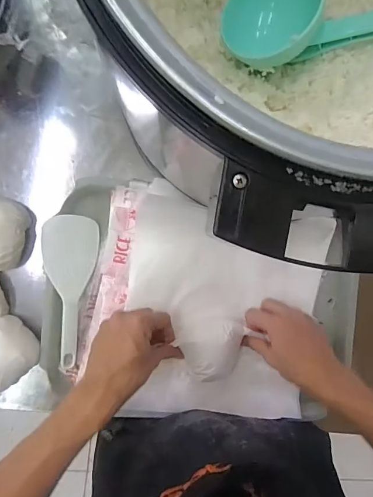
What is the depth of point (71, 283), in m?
0.467
